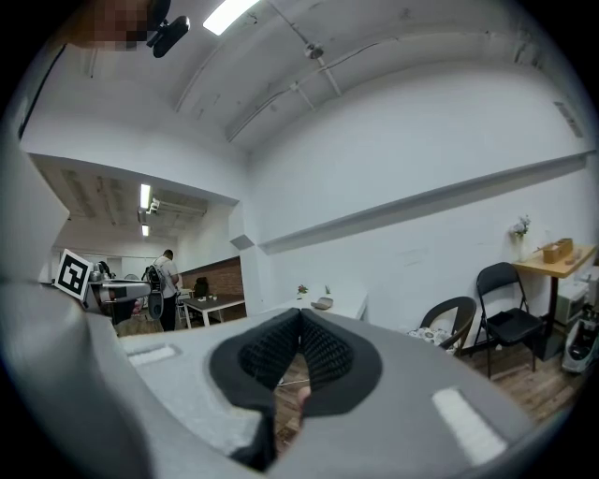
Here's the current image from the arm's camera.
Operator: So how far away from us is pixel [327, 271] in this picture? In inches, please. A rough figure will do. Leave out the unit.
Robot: 58
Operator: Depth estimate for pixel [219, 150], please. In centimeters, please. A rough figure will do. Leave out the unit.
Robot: 178
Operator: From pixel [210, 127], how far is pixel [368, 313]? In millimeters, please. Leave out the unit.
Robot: 3290
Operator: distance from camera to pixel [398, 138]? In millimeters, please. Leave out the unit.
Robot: 989
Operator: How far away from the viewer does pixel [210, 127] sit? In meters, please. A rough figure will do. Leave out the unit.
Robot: 1.67
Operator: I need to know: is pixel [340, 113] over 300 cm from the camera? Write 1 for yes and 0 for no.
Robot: 0
